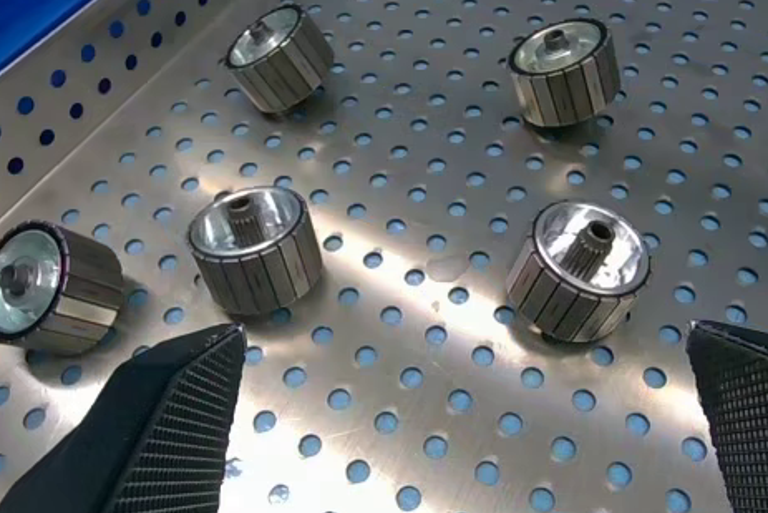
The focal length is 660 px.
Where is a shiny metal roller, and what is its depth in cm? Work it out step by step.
Pixel: (563, 65)
Edges: (516, 87), (616, 58)
Size in the image = √((616 − 516)² + (87 − 58)²) = 104 px
True size ≈ 3.7 cm
Depth = focal length × true size / size in the image = 660 × 3.7 / 104 = 23.5 cm
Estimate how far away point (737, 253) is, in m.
0.223
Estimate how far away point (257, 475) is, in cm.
19.0
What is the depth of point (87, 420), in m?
0.070
